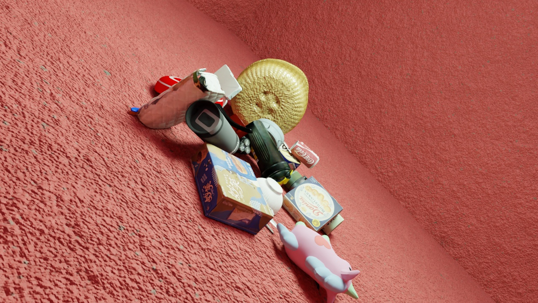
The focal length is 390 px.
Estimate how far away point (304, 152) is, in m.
1.298
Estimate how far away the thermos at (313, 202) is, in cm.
127.6
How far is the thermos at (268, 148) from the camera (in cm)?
123.1
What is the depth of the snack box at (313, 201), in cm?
118.8
